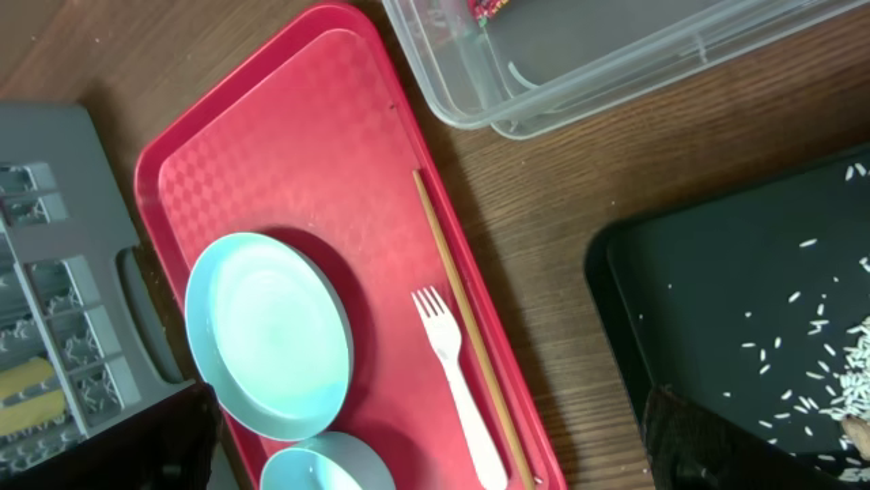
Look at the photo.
1. The red tray near x=286, y=161 is the target. Does the black tray near x=704, y=263 need to go farther from the camera or closer to it to reach it? Answer with one word.
farther
2. In terms of the image's left and right, which way does the red tray near x=286, y=161 go to reach the black tray near x=704, y=263?
right
3. Compared with the black tray near x=704, y=263, is the red tray near x=286, y=161 down or up in the picture?
up
4. Which direction, right or left, would a robot push the black tray near x=704, y=263 to get it to the white fork near x=439, y=321?
left
5. Hey, if I nudge the gripper 8.2 cm forward, are the fingertips going to end up short of the white fork near x=439, y=321? Answer yes or no.
Yes.
